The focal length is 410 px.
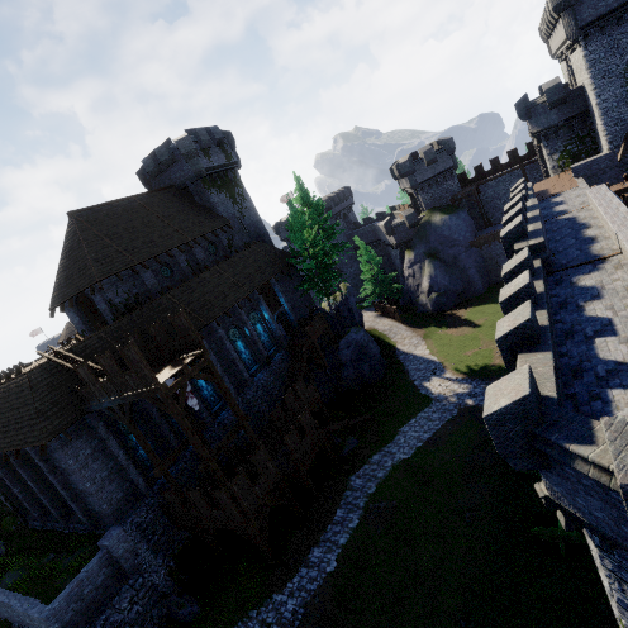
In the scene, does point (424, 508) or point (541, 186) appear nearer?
point (424, 508)

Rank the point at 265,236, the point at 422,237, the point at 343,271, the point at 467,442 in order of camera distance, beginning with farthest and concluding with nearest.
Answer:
the point at 343,271
the point at 422,237
the point at 265,236
the point at 467,442

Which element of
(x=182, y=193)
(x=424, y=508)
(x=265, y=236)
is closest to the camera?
(x=424, y=508)

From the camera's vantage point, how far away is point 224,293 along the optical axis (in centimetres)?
3229

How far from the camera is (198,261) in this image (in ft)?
114

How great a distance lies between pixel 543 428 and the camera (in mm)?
9645

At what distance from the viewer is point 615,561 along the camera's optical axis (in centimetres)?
1054

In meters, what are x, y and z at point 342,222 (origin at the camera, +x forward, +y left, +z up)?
(68.39, -4.71, 15.37)

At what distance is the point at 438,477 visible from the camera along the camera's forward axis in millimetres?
23680

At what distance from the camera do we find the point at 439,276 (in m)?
48.2

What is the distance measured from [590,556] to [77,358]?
86.0 feet

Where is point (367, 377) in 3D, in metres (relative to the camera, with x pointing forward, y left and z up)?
(38.72, -5.11, -6.12)

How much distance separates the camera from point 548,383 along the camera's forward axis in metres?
11.0

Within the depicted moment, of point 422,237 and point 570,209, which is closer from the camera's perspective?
point 570,209

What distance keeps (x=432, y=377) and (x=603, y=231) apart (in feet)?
59.2

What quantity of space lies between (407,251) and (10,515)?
4726 cm

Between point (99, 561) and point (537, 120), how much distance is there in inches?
1877

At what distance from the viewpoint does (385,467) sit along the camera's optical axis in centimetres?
2567

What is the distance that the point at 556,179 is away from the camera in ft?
123

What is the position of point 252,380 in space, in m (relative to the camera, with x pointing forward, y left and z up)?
(31.97, 4.91, -5.28)

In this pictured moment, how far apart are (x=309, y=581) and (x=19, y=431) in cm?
1654

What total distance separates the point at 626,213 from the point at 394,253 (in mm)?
41536

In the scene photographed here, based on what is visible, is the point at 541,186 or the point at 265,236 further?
the point at 265,236
